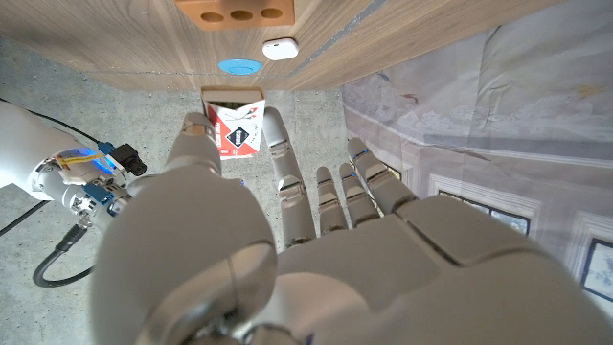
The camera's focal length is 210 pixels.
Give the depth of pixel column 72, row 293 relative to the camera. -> Roughly 28.7 in from the viewpoint.
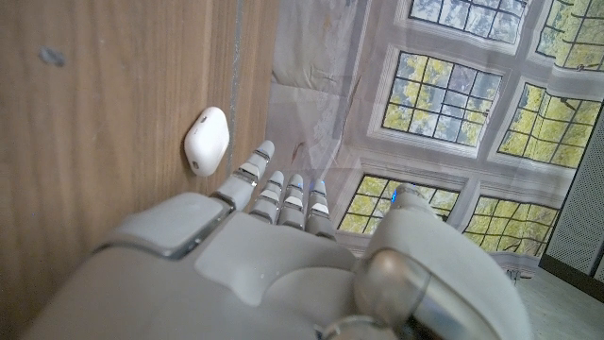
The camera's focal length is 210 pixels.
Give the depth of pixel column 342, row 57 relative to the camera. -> Roughly 19.7 in from the viewpoint.
